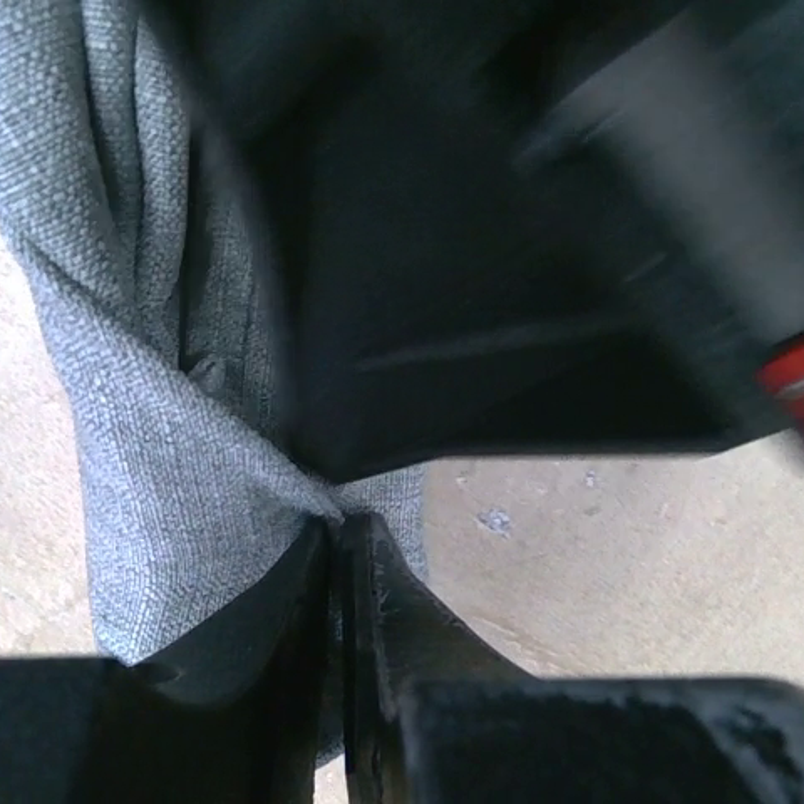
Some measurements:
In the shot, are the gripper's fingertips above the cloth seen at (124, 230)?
no
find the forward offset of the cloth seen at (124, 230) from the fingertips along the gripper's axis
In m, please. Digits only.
0.024
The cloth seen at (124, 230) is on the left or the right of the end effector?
left
